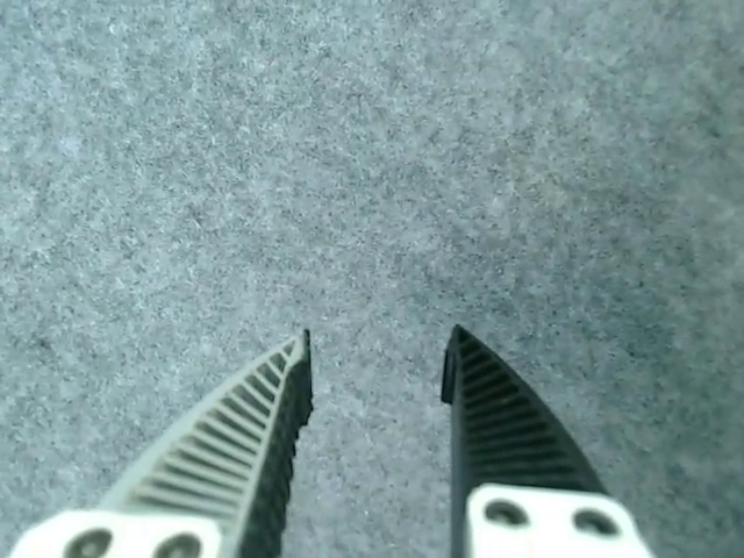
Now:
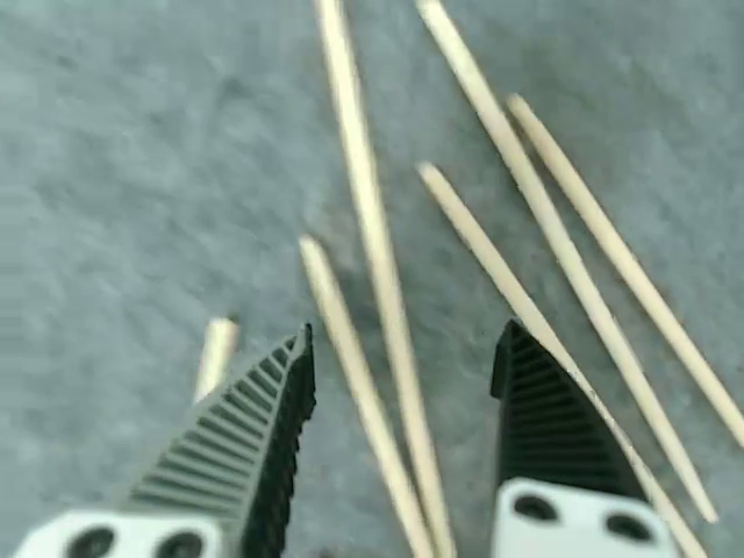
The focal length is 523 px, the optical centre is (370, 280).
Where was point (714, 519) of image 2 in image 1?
out of view
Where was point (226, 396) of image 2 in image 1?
on the gripper
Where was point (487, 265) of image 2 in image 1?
out of view
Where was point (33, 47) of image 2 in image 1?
[723, 178]
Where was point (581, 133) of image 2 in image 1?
out of view
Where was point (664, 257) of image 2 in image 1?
out of view
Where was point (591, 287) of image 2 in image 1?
out of view
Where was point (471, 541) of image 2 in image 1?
out of view
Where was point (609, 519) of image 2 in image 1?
on the gripper
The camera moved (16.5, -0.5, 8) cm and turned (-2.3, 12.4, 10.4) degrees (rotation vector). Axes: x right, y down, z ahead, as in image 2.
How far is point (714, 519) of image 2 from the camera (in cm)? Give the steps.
Same point in image 1: out of view, so can't triangulate
Depth by eye ≈ 18.2 cm
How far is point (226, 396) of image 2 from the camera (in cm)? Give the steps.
Same point in image 1: it moves with the camera, so can't triangulate
Depth by eye ≈ 10.1 cm
